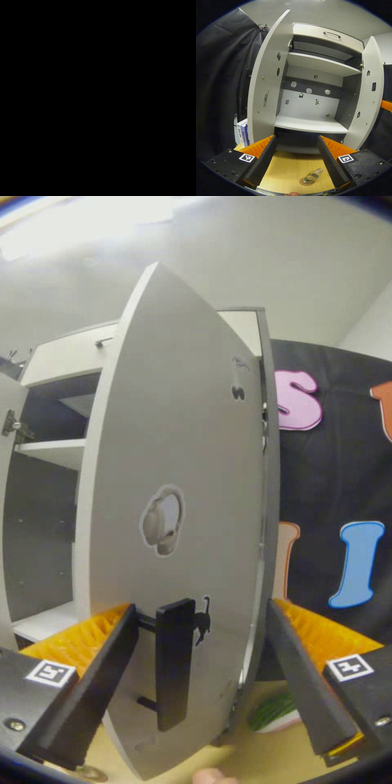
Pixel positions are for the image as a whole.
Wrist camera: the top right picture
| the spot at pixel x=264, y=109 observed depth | 0.26 m. |
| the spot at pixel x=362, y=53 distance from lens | 0.36 m. |
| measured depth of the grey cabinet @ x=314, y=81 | 0.68 m. |
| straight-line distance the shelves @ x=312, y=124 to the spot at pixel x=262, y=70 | 0.45 m. |
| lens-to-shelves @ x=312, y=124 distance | 0.51 m. |
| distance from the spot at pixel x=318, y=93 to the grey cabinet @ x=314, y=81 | 0.11 m. |
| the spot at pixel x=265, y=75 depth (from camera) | 0.21 m. |
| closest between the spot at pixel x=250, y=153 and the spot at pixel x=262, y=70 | The spot at pixel x=250, y=153. |
